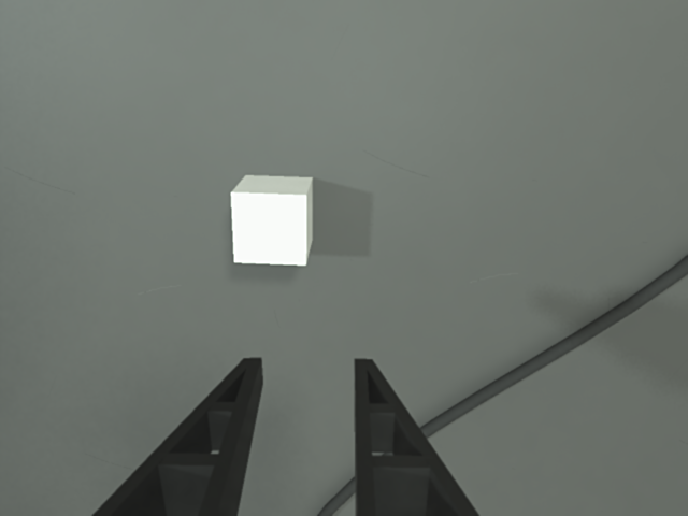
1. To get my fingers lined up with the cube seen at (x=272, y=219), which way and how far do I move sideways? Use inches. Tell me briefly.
Should be 0.8 inches to the left.
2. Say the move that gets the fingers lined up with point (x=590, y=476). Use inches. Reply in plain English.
5.7 inches to the right and 5.7 inches down to line up with point (x=590, y=476).
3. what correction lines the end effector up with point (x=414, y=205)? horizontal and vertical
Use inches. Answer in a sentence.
You'd go 1.6 inches to the right and 0.3 inches up.
